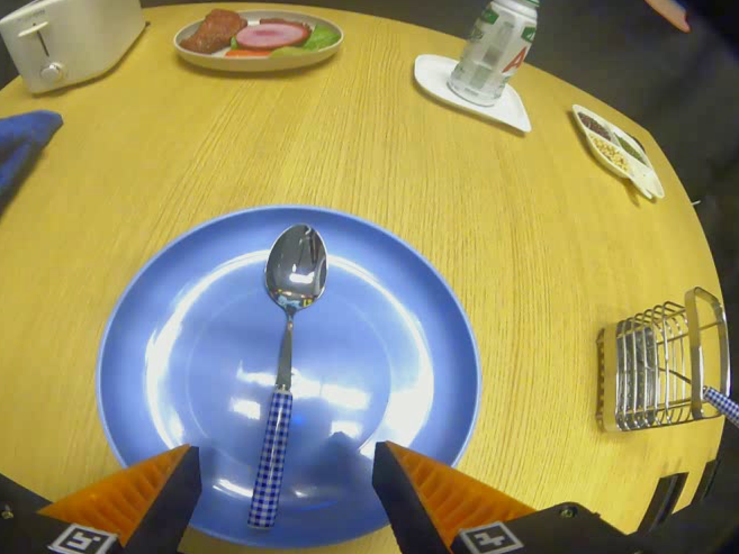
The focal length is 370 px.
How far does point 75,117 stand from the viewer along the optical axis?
0.25m

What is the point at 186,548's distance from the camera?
0.406 feet

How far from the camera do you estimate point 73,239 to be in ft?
0.65

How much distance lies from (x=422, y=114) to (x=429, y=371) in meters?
0.29

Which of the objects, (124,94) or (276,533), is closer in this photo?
(276,533)

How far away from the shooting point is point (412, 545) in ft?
0.28

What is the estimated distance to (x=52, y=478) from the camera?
12.1 centimetres

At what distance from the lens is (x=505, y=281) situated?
0.26 meters

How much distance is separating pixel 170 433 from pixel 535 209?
34.2 cm

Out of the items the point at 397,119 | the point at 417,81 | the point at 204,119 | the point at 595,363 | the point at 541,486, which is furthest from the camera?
the point at 417,81

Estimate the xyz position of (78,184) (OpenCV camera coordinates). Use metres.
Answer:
(-0.224, -0.094, 0.218)

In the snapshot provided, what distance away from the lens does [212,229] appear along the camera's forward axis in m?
0.19

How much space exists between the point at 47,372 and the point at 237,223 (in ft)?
0.53

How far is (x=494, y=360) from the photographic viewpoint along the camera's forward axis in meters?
0.23

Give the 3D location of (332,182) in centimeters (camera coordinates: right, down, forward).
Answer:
(-2.5, -8.1, 26.7)

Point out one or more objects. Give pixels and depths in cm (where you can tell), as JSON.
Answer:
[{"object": "blue-and-white checked handle", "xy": [273, 460], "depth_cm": 15.5}, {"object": "round wooden table", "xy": [102, 227], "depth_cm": 20.7}, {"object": "glossy blue round plate", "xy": [192, 361], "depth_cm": 17.4}, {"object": "wire cutlery holder", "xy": [658, 361]}]

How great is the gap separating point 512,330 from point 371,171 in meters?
0.17

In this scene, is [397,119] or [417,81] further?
[417,81]
